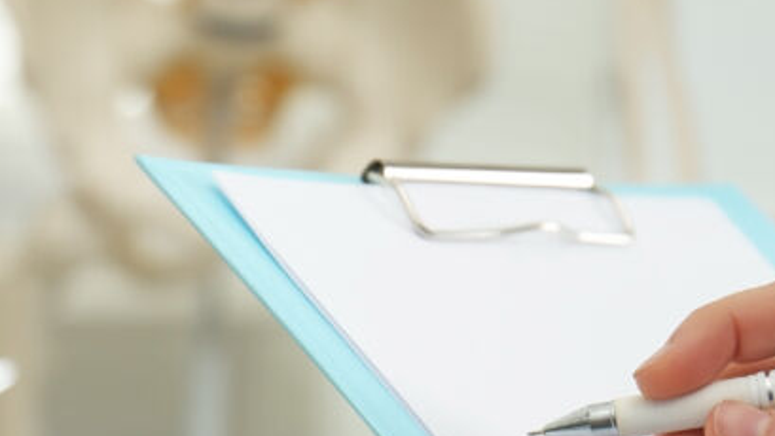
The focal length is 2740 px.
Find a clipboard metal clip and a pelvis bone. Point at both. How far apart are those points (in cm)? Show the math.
Clipboard metal clip: pixel (508, 181), depth ≈ 70.4 cm
Pelvis bone: pixel (144, 48), depth ≈ 151.0 cm
Difference in the image plane ≈ 16.7 cm
Depth difference = 151.0 − 70.4 = 80.6 cm
Distance = √(difference in the image plane² + depth difference²) = √(16.7² + 80.6²) = 82.3 cm
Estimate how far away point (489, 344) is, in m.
0.660
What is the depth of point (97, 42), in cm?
150.0
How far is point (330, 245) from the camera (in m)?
0.652
